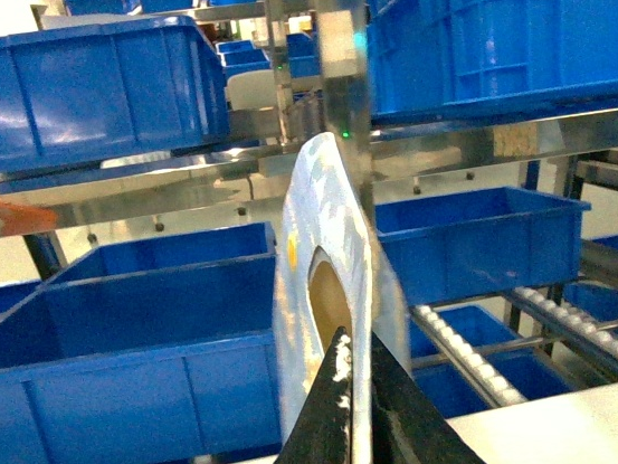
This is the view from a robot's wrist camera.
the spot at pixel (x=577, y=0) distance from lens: 34.9 centimeters.
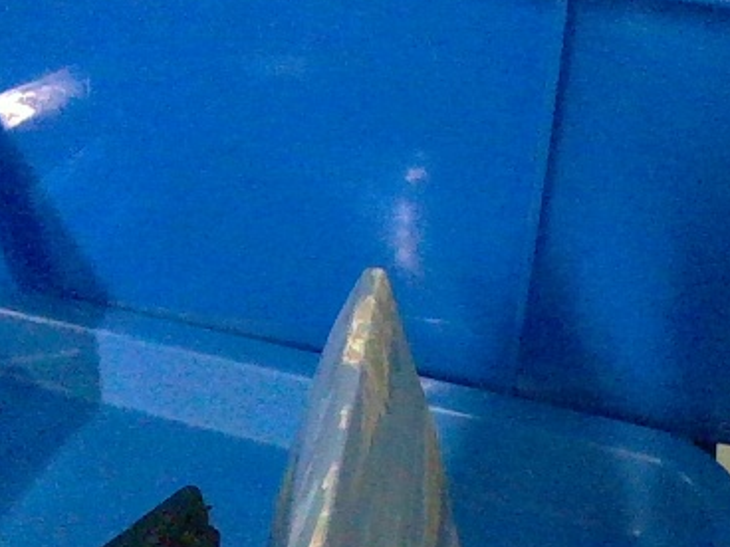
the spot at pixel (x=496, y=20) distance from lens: 19.0 centimeters.
